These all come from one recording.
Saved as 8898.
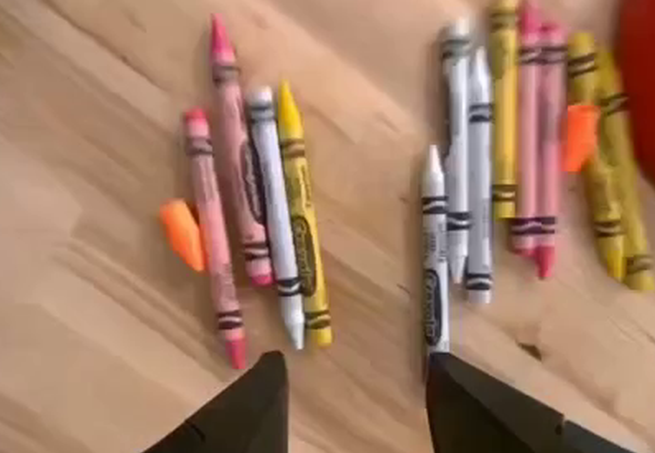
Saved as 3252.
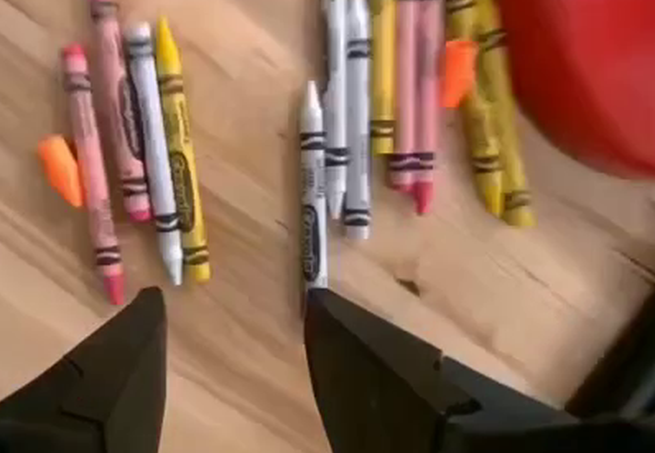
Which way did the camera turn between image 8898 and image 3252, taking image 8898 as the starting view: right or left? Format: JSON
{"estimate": "right"}
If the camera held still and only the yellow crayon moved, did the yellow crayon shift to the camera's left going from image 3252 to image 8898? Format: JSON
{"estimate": "no"}
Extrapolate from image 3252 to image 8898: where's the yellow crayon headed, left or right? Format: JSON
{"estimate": "right"}
